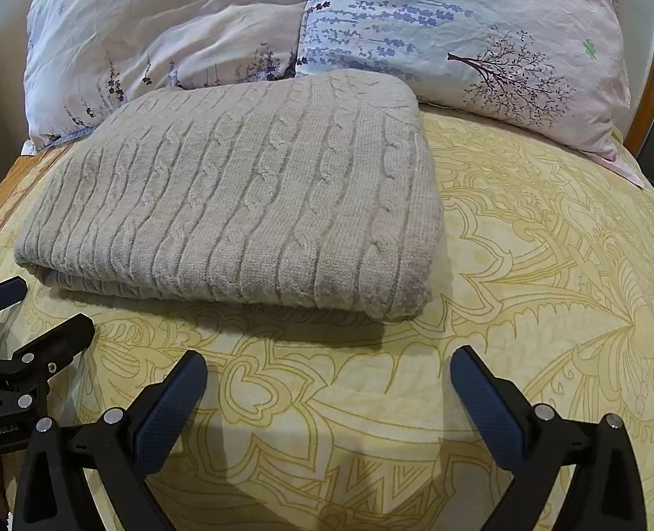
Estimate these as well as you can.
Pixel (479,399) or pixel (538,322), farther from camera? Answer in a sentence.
Depth comparison of pixel (479,399) and pixel (538,322): the farther is pixel (538,322).
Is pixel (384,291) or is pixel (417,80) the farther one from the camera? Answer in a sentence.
Between pixel (384,291) and pixel (417,80), the greater distance from the camera belongs to pixel (417,80).
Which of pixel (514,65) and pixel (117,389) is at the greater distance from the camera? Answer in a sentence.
In terms of distance to the camera, between pixel (514,65) and pixel (117,389) the larger belongs to pixel (514,65).
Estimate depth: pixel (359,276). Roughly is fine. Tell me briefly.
Measured from the camera, pixel (359,276) is 9cm away.
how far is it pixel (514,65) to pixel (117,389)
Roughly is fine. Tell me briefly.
The distance separating pixel (514,65) and pixel (117,389) is roughly 39cm.
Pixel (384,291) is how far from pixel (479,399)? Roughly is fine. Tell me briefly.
The distance from pixel (479,399) to pixel (384,291) is 5cm.
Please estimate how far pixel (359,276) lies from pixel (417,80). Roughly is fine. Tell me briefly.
Taking depth into account, pixel (359,276) and pixel (417,80) are 24cm apart.
